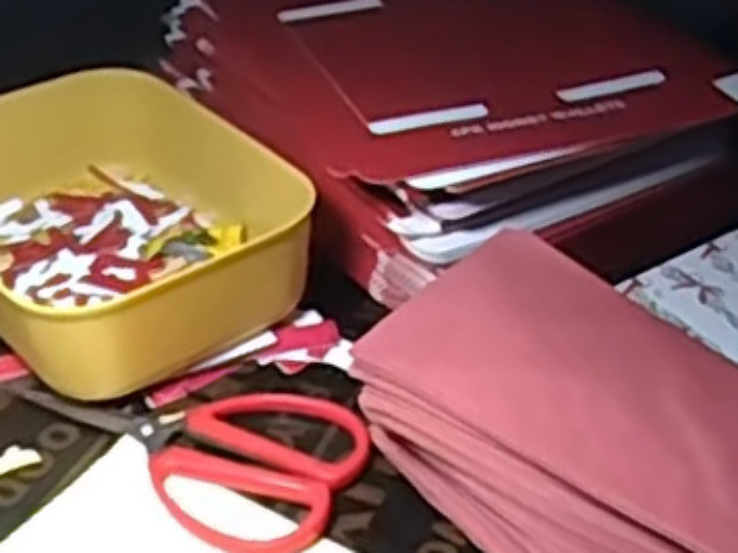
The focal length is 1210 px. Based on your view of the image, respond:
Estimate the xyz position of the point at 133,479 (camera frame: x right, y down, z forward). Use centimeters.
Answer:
(-9.1, 7.9, 48.6)

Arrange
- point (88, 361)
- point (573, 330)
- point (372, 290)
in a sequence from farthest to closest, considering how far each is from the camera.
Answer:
point (372, 290)
point (88, 361)
point (573, 330)

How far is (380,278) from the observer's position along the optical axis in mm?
578

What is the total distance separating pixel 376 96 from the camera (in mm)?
587

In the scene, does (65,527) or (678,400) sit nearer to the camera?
(678,400)

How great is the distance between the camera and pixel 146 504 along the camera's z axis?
0.477 meters

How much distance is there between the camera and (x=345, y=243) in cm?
60.0

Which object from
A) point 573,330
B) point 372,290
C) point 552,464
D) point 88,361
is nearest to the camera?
point 552,464

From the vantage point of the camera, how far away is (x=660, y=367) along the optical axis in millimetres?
428

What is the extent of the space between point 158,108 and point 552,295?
253 millimetres

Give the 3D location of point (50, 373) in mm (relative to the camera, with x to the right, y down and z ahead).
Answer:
(-128, 39, 509)

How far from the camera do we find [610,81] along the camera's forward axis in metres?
0.590

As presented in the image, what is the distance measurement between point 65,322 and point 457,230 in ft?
0.566

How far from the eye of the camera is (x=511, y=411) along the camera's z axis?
41.3cm

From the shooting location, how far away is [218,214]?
616 mm

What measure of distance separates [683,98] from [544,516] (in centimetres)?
26.7

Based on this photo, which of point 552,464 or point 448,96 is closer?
point 552,464

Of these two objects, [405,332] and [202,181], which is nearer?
[405,332]

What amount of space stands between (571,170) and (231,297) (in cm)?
16.5

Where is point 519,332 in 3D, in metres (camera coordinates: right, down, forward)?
(0.055, 0.021, 0.445)

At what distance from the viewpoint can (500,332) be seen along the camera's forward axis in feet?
1.463

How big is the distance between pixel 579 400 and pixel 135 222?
28.0 centimetres

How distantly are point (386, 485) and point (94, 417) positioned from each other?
126 mm
